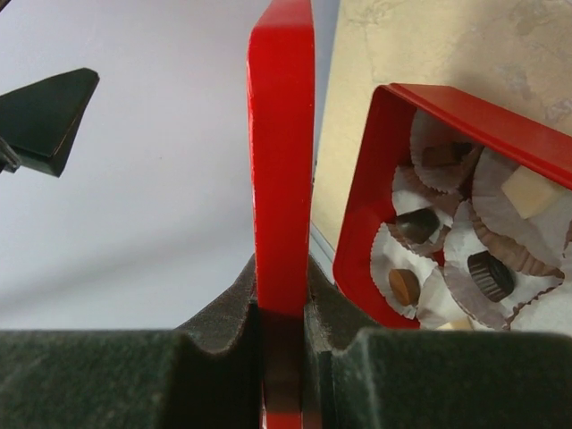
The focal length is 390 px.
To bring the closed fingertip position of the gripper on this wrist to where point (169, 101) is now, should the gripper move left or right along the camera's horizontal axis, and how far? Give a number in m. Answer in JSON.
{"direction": "left", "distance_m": 0.157}

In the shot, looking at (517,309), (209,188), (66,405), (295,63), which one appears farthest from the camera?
(209,188)

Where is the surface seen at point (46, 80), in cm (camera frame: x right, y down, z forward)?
(-17.1, -9.5, 27.5)

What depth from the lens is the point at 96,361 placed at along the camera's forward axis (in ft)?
0.107

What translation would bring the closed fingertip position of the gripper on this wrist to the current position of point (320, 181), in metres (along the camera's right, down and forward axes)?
(0.051, -0.065, 0.419)

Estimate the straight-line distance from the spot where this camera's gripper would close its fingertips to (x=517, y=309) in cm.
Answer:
18.8

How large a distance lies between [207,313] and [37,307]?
657mm

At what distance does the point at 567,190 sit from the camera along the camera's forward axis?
21.5 centimetres

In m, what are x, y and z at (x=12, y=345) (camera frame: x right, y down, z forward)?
(-0.024, 0.012, 0.034)

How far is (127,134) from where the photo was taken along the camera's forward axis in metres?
0.530

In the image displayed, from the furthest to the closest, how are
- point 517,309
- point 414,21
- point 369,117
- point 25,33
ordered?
point 25,33 → point 414,21 → point 369,117 → point 517,309

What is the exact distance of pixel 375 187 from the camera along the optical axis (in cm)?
36.1

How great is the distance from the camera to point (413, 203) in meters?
0.345

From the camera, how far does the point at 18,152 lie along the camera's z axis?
259 mm

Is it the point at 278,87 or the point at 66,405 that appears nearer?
the point at 66,405

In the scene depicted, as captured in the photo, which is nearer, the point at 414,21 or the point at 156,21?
the point at 414,21

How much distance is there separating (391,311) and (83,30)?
46.9 centimetres

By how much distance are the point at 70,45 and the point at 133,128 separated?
4.68 inches

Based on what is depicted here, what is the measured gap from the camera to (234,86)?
54.5 centimetres

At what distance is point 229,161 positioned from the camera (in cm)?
59.6

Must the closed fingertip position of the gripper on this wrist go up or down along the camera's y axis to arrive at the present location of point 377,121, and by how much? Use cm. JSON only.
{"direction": "up", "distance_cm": 9.4}

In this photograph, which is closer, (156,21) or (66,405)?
(66,405)

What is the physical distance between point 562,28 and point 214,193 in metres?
0.481

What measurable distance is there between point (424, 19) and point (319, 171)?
0.859 feet

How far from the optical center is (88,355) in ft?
0.108

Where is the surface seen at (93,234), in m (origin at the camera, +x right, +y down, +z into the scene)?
(-0.290, 0.030, 0.582)

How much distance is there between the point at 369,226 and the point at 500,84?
0.555 ft
